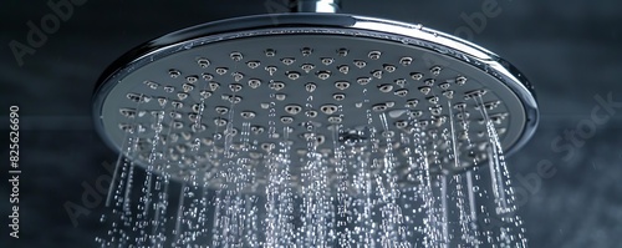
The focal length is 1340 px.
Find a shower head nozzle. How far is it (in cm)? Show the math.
Pixel: (310, 96)
Endpoints: (93, 104), (530, 96)
Apparent size = √((530 - 93)² + (104 - 96)²) = 437 px
Real size ≈ 21.5 cm
Distance from the camera = focal length × real size / apparent size = 1340 × 21.5 / 437 = 65.9 cm
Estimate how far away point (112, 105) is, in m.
0.67
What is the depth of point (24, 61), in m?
0.85
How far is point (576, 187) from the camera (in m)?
0.95
